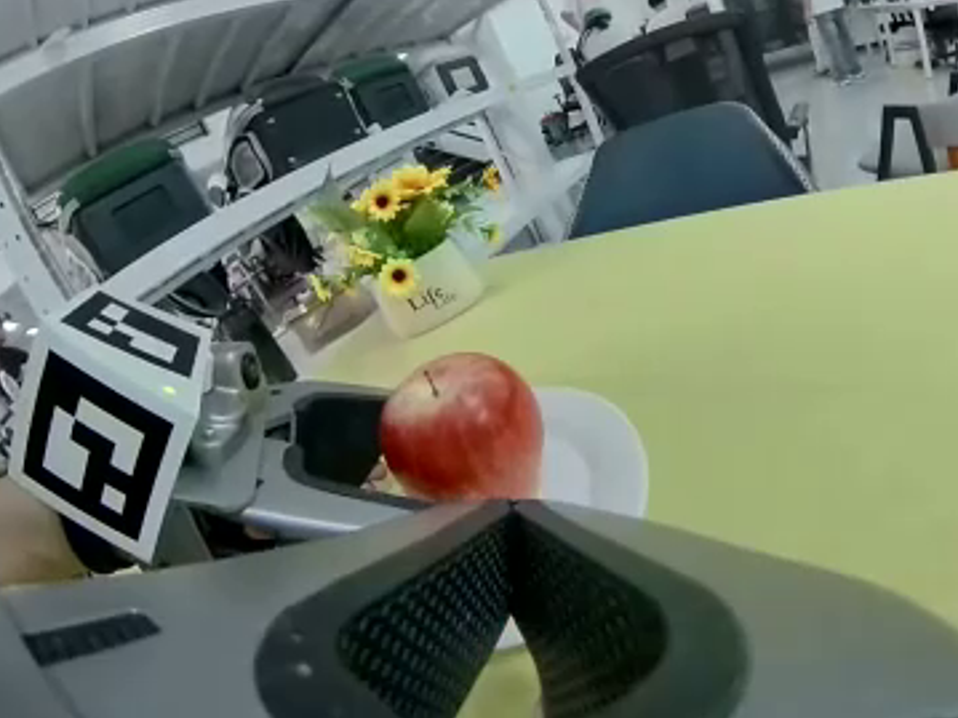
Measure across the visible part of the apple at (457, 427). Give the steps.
True span: about 7.8 cm
Edges: (377, 427), (543, 427)
Span in pixels = 543 - 377 = 166 px
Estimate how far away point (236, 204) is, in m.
0.665
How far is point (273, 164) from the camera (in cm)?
81.5
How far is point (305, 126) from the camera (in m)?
0.848
